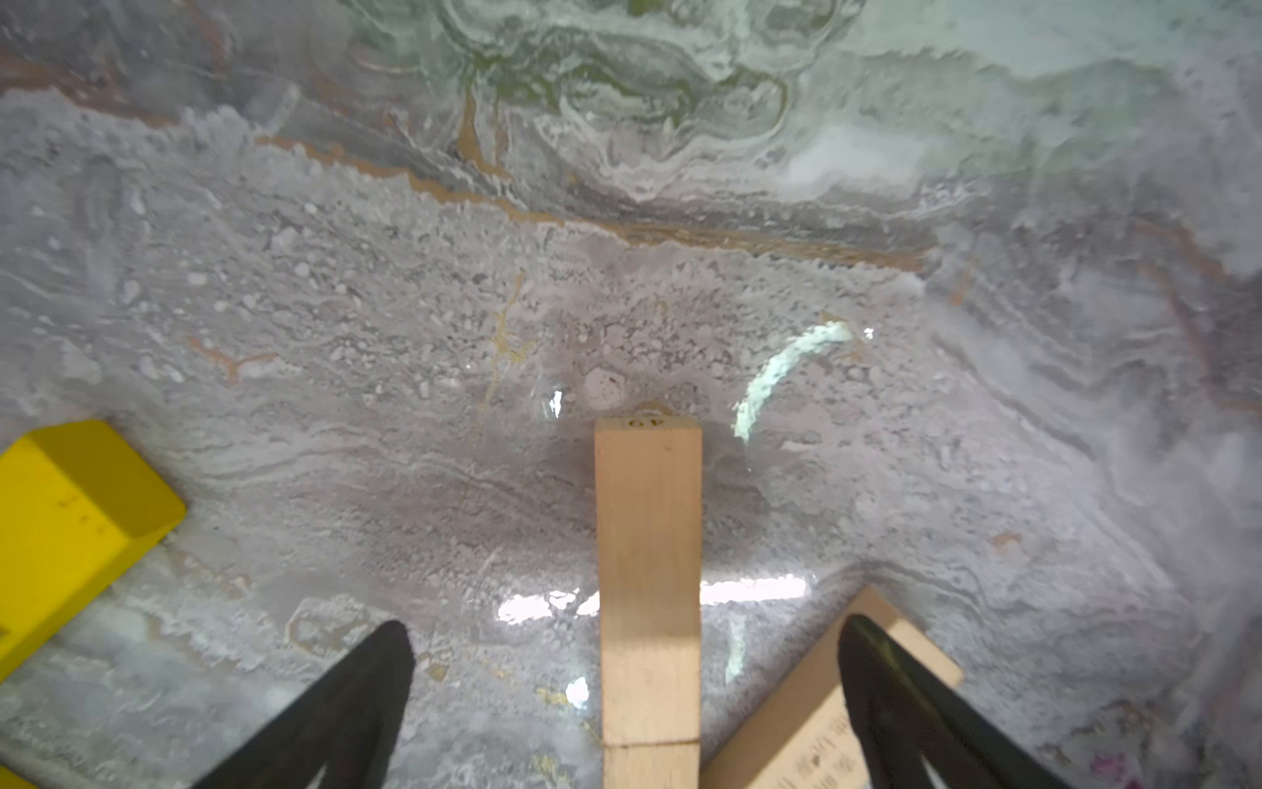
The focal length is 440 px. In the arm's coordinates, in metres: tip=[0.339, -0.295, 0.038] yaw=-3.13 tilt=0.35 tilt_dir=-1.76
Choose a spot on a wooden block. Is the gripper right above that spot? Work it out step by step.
Wooden block: pixel (646, 448)
Where the gripper would land: (623, 611)
Gap right in the picture ~ 0.005 m
Gap up in the picture ~ 0.037 m
Picture right, in the arm's axes = (cos(yaw), sin(yaw)) = (cos(-3.13), sin(-3.13)) = (-1.000, -0.012)
Picture up, in the arm's axes = (-sin(yaw), cos(yaw)) = (0.012, -1.000)
Move = gap right * picture right + gap up * picture up = 0.005 * (-1.000, -0.012) + 0.037 * (0.012, -1.000) = (-0.005, -0.037) m
Target = tip + move = (0.339, -0.295) + (-0.005, -0.037) = (0.334, -0.332) m
Distance to move = sqrt((-0.005)**2 + (-0.037)**2) = 0.037 m
Lined up (within 0.02 m)? 0.037 >= 0.02, so no
